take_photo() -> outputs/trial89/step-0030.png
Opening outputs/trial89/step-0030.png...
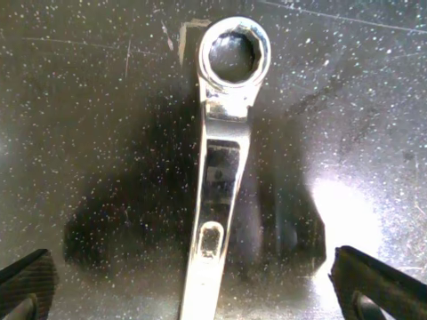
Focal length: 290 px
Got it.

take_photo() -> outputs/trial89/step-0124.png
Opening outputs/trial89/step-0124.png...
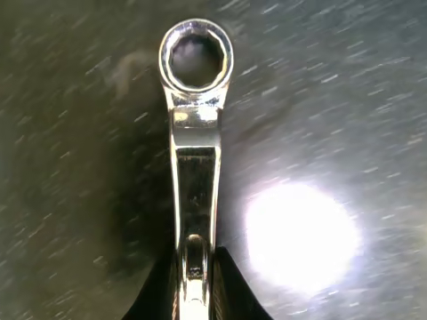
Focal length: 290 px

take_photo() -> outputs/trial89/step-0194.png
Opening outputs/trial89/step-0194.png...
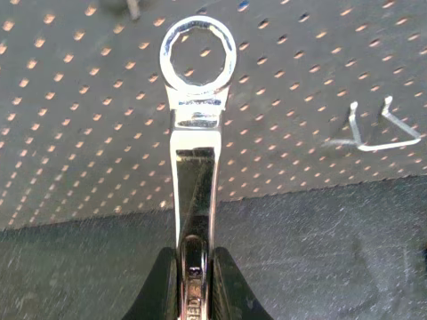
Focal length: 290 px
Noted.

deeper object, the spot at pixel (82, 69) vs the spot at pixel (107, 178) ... the spot at pixel (107, 178)
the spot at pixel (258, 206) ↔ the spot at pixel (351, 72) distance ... 17 centimeters
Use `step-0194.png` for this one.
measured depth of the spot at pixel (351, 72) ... 22 centimeters
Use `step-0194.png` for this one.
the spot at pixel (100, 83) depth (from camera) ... 20 centimeters
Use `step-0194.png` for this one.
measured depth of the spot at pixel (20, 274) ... 30 centimeters
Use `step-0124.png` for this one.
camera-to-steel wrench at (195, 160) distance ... 9 centimeters
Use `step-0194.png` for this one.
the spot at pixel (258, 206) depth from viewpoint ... 33 centimeters
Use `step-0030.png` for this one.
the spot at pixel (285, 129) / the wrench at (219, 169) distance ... 3 centimeters
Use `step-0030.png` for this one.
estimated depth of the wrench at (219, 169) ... 9 centimeters
